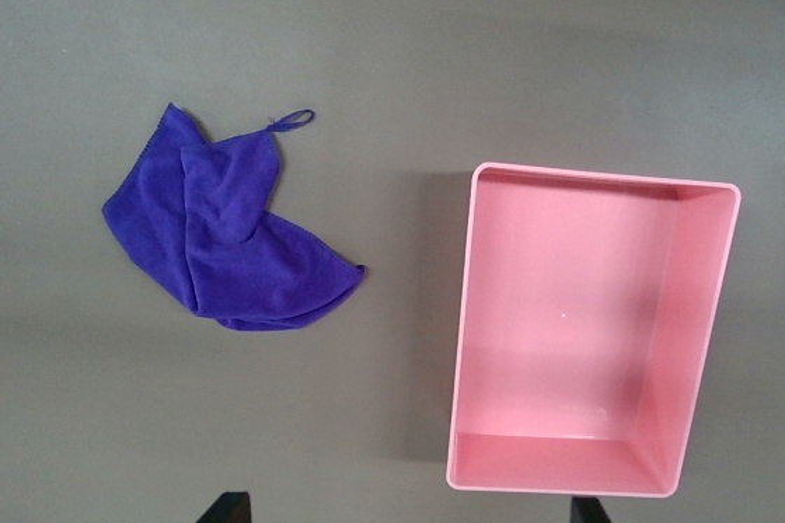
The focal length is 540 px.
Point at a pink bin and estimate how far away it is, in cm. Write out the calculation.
Pixel: (593, 271)
Edges: (460, 324), (706, 346)
Size in the image = sqrt((706 - 460)^2 + (346 - 324)^2) = 247 px
Physical size: about 24.9 cm
Distance from the camera = focal length * physical size / size in the image = 540 * 24.9 / 247 = 54.4 cm
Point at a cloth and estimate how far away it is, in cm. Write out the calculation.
Pixel: (188, 216)
Edges: (195, 124), (262, 330)
Size in the image = sqrt((262 - 195)^2 + (330 - 124)^2) = 217 px
Physical size: about 21.9 cm
Distance from the camera = focal length * physical size / size in the image = 540 * 21.9 / 217 = 54.5 cm
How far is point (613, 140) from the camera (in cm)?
55.3
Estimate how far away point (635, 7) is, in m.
0.519
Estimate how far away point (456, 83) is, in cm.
53.1
